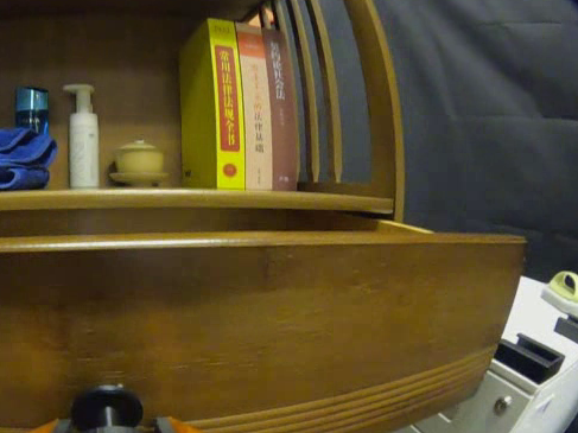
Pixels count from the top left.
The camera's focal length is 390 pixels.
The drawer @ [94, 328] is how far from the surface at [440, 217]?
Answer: 154 centimetres
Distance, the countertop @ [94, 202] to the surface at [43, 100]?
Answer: 37 centimetres
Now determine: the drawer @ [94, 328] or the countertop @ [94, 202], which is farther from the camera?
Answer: the countertop
